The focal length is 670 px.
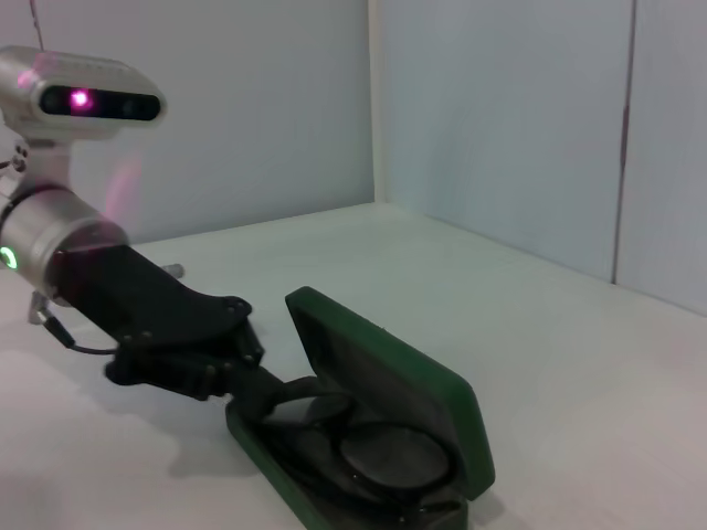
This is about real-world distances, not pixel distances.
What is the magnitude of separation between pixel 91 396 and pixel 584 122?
471 mm

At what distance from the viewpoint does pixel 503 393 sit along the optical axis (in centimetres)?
47.5

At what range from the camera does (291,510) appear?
0.37 meters

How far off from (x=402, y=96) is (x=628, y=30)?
0.37 m

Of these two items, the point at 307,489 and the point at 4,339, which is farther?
the point at 4,339

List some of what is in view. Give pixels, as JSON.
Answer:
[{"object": "glasses", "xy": [387, 457]}, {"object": "case", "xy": [387, 375]}]

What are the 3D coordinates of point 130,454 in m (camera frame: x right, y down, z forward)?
(-0.146, 0.119, 0.427)

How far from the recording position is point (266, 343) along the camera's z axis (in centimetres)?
56.8

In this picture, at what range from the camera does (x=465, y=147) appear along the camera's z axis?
0.77m

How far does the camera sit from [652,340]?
1.762 feet

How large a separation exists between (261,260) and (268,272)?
0.04 metres

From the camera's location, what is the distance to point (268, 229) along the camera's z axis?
0.88 metres

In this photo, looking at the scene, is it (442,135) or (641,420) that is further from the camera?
(442,135)

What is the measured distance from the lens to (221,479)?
401 millimetres

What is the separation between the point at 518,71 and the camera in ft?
2.18

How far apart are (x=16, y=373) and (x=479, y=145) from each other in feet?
1.67

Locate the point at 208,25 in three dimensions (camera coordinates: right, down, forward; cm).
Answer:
(-18.1, -28.6, 80.1)

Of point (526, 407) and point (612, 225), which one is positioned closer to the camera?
point (526, 407)
